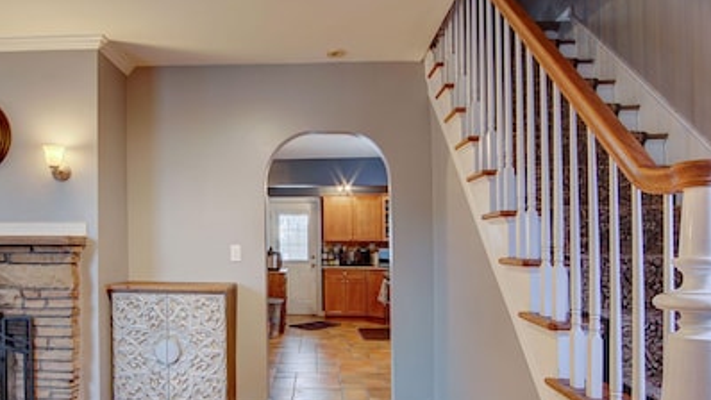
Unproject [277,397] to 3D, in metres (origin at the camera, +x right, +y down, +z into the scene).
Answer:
(-0.64, 1.62, 3.97)

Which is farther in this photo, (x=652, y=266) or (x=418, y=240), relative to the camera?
(x=418, y=240)

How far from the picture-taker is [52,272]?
9.55ft

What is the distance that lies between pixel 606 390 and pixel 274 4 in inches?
95.0

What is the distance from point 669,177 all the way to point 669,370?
408mm

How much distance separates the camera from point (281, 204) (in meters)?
8.45

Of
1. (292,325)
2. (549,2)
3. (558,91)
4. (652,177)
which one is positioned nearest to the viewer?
(652,177)

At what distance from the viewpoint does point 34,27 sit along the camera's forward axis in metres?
2.95

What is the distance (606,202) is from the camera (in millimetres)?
2528

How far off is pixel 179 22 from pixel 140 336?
2.04 m

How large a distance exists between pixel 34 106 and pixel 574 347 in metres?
3.35

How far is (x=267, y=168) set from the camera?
3.72m

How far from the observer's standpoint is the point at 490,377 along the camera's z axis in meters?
2.53

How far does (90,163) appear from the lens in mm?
3129

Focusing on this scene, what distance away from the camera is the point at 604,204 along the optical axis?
2.50 m

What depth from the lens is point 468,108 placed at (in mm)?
2861

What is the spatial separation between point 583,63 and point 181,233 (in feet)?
9.58

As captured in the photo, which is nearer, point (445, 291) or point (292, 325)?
point (445, 291)

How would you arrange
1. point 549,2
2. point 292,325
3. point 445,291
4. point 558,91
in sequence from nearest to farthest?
point 558,91
point 445,291
point 549,2
point 292,325

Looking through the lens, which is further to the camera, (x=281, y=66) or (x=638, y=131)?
(x=281, y=66)

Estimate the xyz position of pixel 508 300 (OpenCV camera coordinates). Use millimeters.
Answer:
(649, 447, 2282)

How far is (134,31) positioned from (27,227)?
146 cm

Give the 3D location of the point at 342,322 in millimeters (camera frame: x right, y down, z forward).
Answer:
(-239, 1944, 7879)
